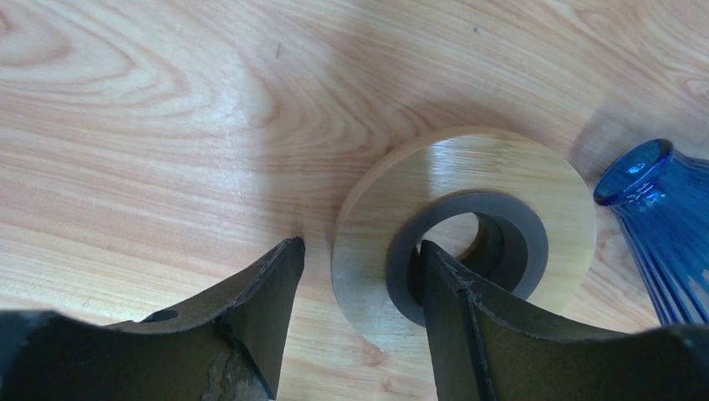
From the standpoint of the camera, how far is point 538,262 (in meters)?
0.135

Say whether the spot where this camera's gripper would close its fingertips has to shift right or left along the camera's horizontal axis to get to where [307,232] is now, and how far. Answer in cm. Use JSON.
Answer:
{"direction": "left", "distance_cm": 2.1}

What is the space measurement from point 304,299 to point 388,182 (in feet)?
0.253

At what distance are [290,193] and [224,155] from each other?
0.028 metres

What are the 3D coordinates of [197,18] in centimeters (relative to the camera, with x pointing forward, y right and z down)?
(11.5, -5.2, -6.0)

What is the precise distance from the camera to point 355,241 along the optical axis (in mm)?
125

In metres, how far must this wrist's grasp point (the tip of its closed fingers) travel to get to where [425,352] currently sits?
0.053

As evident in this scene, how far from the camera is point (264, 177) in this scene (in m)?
0.139

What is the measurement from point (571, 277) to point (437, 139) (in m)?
0.080

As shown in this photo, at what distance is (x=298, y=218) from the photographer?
147 millimetres

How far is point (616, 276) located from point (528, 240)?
79mm

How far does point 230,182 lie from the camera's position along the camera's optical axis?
5.46 inches

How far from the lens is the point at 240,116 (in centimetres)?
12.9

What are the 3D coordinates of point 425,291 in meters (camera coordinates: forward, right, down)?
(0.135, 0.024, 0.033)

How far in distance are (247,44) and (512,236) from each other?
116 millimetres

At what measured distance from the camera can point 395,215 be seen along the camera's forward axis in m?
0.122

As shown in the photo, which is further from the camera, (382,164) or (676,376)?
(382,164)

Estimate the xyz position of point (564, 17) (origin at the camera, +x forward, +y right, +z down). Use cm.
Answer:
(12.3, 7.0, -6.4)

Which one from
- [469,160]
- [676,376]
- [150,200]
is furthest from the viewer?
[150,200]

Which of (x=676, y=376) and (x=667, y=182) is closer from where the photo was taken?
(x=676, y=376)

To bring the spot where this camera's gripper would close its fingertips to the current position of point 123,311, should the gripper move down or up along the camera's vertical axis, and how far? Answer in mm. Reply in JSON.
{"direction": "down", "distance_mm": 31}

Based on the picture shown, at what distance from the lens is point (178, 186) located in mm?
138

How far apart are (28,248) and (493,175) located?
18.1 centimetres

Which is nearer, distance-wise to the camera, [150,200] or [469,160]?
[469,160]

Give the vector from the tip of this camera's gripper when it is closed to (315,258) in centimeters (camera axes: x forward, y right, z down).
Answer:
(0.7, -1.8, 0.6)

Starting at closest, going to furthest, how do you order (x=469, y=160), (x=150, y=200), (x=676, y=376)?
(x=676, y=376) < (x=469, y=160) < (x=150, y=200)

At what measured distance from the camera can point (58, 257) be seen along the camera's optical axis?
5.75 inches
